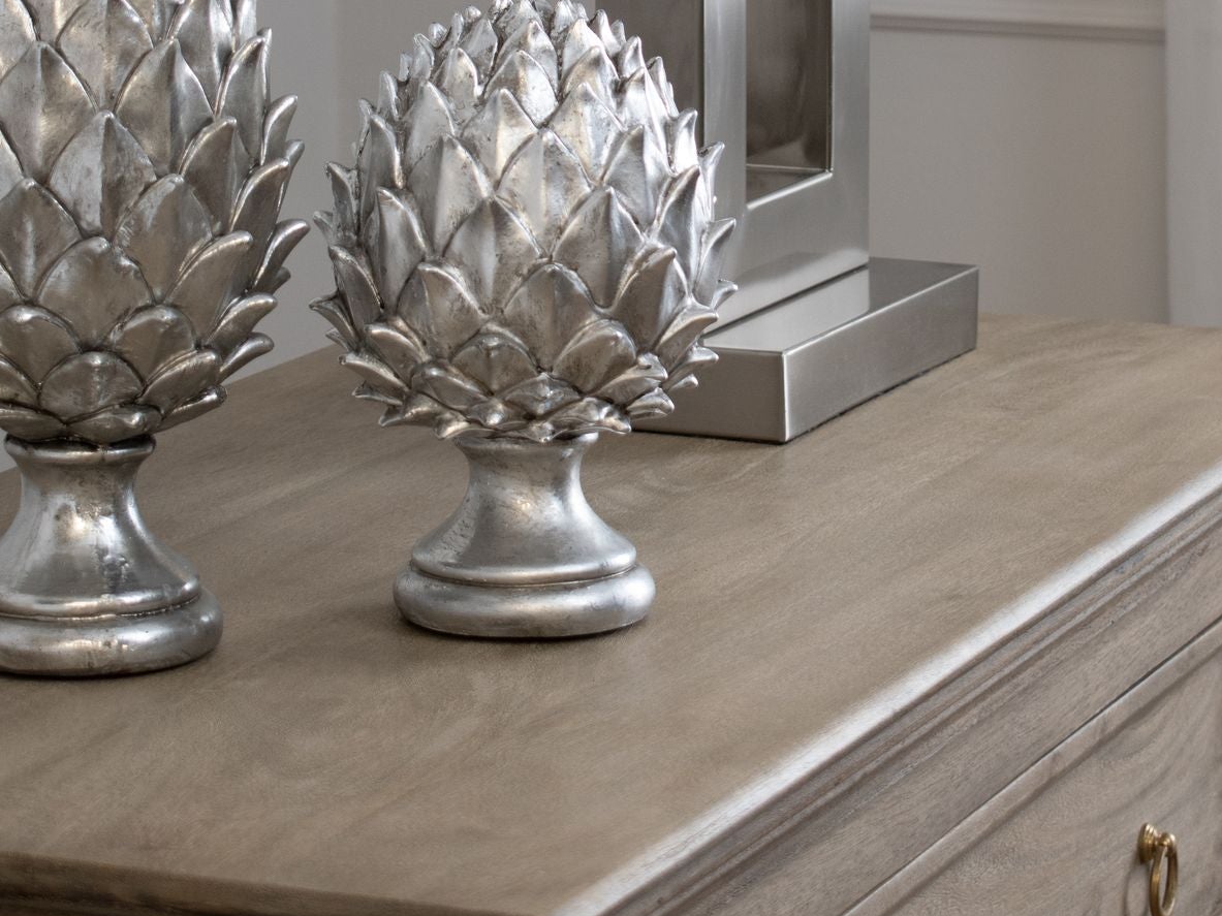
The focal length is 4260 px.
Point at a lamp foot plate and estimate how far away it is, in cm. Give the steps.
Location: (829, 350)
Edges: (639, 428), (974, 283)
Size in the image = √((974 - 639)² + (428 - 283)²) = 365 px
Actual size ≈ 15.1 cm
Distance from the camera = focal length × actual size / size in the image = 4260 × 15.1 / 365 = 176.2 cm
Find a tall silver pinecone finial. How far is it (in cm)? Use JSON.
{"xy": [84, 223], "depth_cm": 140.1}
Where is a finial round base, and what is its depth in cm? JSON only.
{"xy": [81, 638], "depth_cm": 143.5}
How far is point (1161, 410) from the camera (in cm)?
173.9
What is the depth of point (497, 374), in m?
1.425
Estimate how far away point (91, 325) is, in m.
1.408
